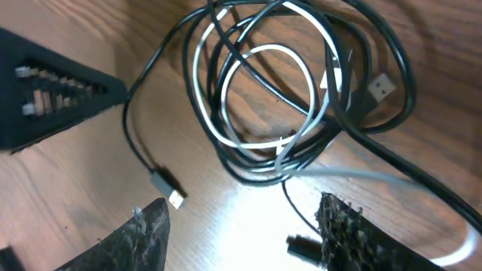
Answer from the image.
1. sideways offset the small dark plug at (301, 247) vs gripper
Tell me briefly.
Maybe 0.044 meters right.
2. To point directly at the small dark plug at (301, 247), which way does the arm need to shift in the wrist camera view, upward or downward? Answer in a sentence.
Shift down.
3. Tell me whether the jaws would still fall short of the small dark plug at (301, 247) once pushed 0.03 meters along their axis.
Yes
